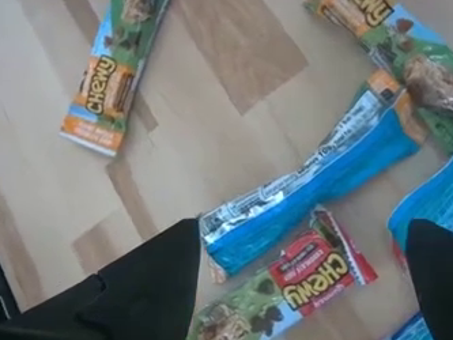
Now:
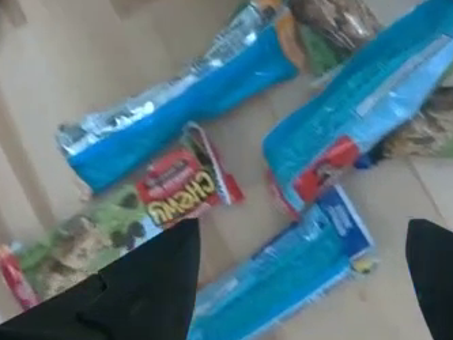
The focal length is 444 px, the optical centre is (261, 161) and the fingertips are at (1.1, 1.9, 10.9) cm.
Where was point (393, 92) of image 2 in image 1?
out of view
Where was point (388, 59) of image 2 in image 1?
out of view
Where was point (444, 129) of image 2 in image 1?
out of view
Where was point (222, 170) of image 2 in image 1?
[352, 250]
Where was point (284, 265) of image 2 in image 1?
out of view
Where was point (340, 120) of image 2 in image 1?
out of view
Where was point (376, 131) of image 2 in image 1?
out of view
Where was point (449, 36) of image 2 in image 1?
out of view
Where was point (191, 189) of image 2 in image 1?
[324, 271]
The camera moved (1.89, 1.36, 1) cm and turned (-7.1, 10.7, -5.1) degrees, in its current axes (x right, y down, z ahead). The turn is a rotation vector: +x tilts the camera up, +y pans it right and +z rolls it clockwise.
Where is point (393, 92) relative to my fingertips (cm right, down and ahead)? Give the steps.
In image 1: out of view, so can't triangulate
Estimated depth ≈ 17.0 cm
Right of the camera = (x − centre x) × depth ÷ focal length = (393 − 261) × 17.0 ÷ 444 = 5.1 cm
Down from the camera = (y − centre y) × depth ÷ focal length = (92 − 161) × 17.0 ÷ 444 = -2.6 cm
From the fingertips = (right, down, depth) − fingertips = (5.1, -2.6, 17.0) − (1.1, 1.9, 10.9) = (4.0, -4.5, 6.1) cm
Would closing now pinch that exact spot? no
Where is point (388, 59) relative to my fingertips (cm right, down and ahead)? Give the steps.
In image 1: out of view, so can't triangulate
Estimated depth ≈ 17.3 cm
Right of the camera = (x − centre x) × depth ÷ focal length = (388 − 261) × 17.3 ÷ 444 = 4.9 cm
Down from the camera = (y − centre y) × depth ÷ focal length = (59 − 161) × 17.3 ÷ 444 = -4.0 cm
From the fingertips = (right, down, depth) − fingertips = (4.9, -4.0, 17.3) − (1.1, 1.9, 10.9) = (3.8, -5.9, 6.4) cm
Would closing now pinch that exact spot? no
